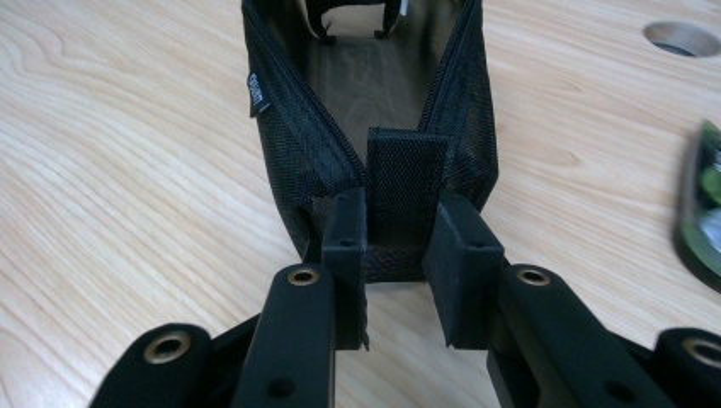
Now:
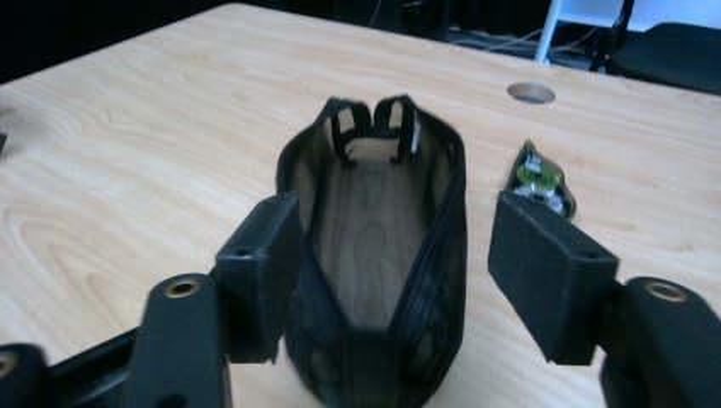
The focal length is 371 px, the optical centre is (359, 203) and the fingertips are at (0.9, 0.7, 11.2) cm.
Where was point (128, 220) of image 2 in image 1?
[69, 222]
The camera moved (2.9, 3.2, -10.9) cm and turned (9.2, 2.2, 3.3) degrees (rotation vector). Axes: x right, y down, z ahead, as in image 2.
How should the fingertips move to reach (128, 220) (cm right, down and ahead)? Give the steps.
In image 1: (69, 222)
Lens distortion: small
With the camera's turn undone = (69, 222) rotated by (-9.2, -2.2, -3.3) degrees = (41, 303)
Parallax in x = 41 - 128 = -87 px
Pixels from centre = 41 - 359 = -318 px
Depth = (focal length × move right - pixels from centre × move ahead) / parallax = (371 × 2.9 - (-318) × (-10.9)) / (-87) = (1075.9 - 3466.2) / (-87) = -2390.3 / (-87) = 27.5 cm
Right of the camera ≈ -17.3 cm
Down from the camera ≈ 1.2 cm
From the fingertips = (right, down, depth) - fingertips = (-17.3, 1.2, 27.5) - (0.9, 0.7, 11.2) = (-18.2, 0.5, 16.3) cm
Would closing now pinch that exact spot? no
